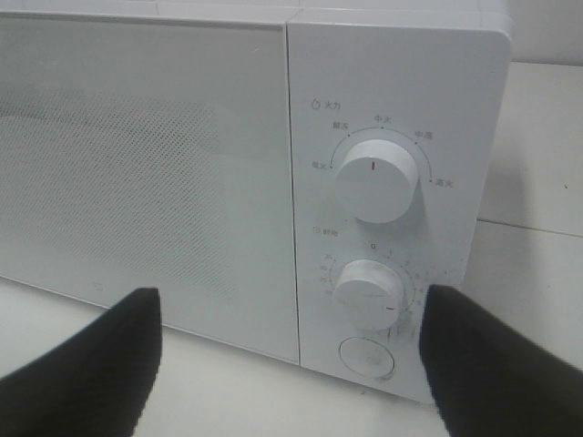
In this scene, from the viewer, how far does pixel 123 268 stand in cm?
34.7

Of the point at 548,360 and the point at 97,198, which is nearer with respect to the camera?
the point at 548,360

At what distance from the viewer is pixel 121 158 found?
28.5 cm

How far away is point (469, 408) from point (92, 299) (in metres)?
0.36

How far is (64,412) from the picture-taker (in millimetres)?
70

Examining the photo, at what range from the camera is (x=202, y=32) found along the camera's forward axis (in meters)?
0.22

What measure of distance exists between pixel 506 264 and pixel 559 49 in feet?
2.10

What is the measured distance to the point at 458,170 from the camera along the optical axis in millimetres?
208

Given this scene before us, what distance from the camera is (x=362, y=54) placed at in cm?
19.5

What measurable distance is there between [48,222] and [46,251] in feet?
0.12

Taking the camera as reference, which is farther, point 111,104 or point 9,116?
point 9,116

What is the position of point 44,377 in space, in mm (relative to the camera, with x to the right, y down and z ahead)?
(-41, 29, 75)

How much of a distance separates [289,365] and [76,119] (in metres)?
0.23

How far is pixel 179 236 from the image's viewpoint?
304 millimetres

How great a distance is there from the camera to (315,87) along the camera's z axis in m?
0.21

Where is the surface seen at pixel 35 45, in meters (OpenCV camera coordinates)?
(-0.145, -0.088, 0.261)

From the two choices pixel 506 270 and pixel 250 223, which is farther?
pixel 506 270

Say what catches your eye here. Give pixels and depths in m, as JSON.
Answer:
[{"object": "round button", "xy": [366, 357], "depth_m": 0.299}]
